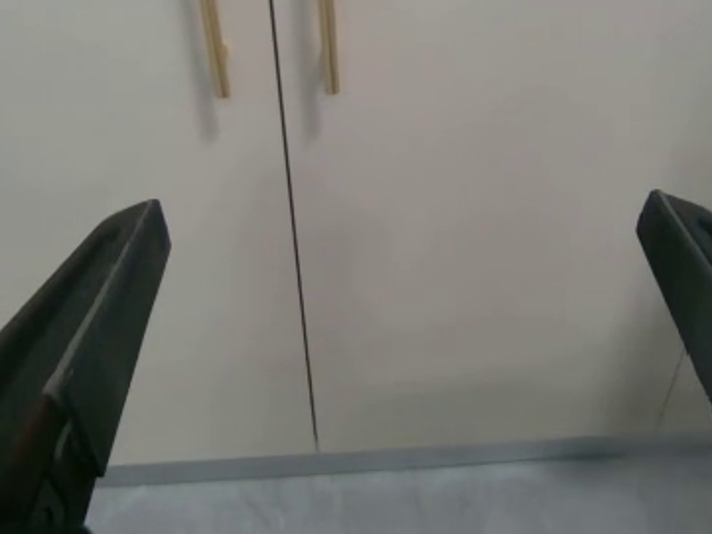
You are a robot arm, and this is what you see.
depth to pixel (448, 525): 78.3 centimeters
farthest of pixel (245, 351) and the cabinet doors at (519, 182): Pixel (245, 351)
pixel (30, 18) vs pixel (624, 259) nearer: Pixel (30, 18)
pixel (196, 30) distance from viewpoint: 45.8 centimeters
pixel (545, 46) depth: 48.4 centimeters
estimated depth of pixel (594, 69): 49.9 centimeters
